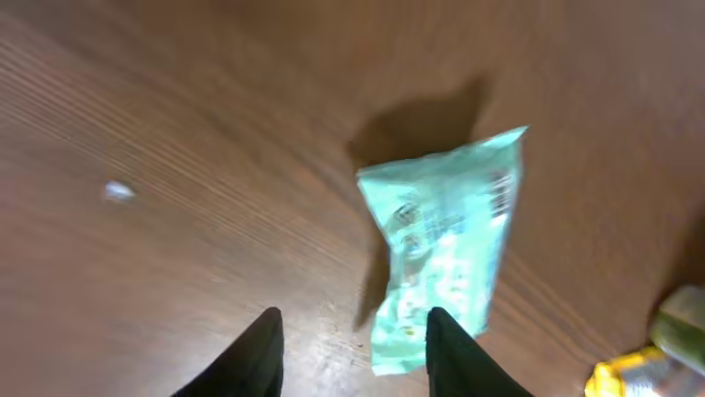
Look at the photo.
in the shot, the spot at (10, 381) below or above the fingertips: below
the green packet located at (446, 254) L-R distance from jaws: right 0.04 m
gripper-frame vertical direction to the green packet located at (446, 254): down
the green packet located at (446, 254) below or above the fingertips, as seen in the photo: above
